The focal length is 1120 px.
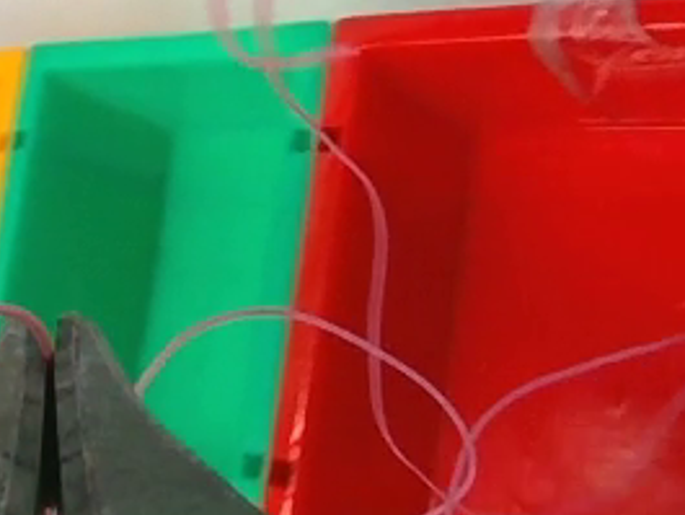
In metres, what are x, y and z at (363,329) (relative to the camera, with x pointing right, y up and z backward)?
(0.004, -0.019, -0.318)

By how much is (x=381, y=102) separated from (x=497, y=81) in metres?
0.031

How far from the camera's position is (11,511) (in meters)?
0.080

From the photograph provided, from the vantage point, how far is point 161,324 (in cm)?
41.9

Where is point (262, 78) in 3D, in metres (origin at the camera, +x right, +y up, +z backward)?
(-0.026, 0.056, -0.347)

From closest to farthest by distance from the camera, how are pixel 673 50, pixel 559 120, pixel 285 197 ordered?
pixel 673 50, pixel 285 197, pixel 559 120

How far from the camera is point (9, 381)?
0.110m

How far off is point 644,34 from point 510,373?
11.7 centimetres

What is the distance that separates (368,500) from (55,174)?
152mm

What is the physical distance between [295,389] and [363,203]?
2.17 inches

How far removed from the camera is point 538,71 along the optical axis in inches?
12.10

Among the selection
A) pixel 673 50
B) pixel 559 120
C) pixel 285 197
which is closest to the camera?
pixel 673 50

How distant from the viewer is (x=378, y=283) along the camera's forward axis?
0.324 m

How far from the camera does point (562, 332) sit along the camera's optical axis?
13.68 inches

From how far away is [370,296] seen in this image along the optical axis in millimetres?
321

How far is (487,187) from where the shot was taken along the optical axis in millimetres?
364

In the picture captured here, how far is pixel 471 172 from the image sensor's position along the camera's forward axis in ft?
1.200

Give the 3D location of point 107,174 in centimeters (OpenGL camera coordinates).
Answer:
(-8.6, 3.1, -40.0)

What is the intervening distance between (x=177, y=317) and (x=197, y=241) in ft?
0.096

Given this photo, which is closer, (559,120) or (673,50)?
(673,50)

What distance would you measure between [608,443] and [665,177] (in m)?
0.076

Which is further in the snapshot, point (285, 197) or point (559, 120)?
point (559, 120)
